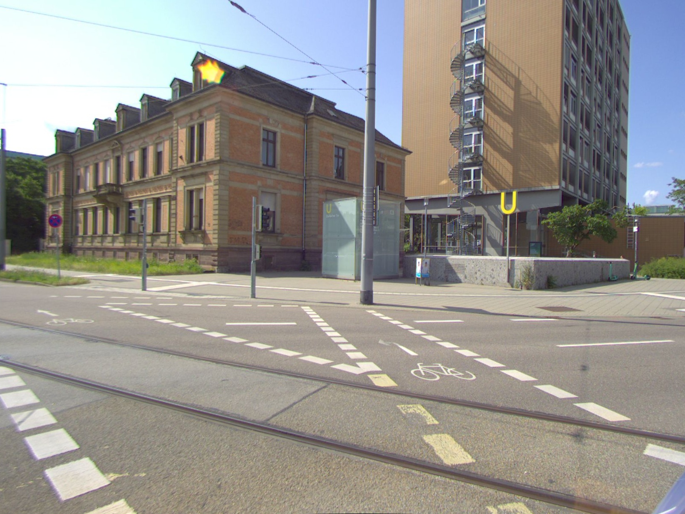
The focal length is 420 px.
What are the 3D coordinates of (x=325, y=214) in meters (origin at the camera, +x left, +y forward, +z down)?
(0.95, 23.97, -2.30)

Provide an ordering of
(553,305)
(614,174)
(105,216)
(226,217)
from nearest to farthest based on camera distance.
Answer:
(553,305) → (226,217) → (105,216) → (614,174)

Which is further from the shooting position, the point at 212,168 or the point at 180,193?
the point at 180,193

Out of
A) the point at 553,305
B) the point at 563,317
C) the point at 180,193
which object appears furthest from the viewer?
the point at 180,193

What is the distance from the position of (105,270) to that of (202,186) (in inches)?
288

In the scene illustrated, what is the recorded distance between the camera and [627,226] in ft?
126

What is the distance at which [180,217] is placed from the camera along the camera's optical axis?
29.2 metres

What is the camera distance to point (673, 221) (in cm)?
3651

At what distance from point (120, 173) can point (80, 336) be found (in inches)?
1378

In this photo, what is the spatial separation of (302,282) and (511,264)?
32.3ft

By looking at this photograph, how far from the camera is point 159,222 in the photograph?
34.1m

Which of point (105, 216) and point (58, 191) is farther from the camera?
point (58, 191)

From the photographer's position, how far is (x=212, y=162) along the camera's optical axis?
2630 cm

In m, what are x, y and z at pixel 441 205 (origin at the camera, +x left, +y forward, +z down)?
(-11.12, 47.19, -5.53)

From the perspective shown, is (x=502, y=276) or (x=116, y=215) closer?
(x=502, y=276)

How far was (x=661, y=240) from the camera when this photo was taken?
37.0 m

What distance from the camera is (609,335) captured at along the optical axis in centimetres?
861

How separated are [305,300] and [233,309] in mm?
3092

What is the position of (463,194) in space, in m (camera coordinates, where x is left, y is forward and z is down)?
(-12.08, 41.78, -5.98)

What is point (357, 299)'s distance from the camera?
14522mm

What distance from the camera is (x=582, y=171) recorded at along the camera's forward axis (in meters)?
45.8

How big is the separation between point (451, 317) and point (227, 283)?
35.9 feet

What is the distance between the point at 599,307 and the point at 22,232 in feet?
213
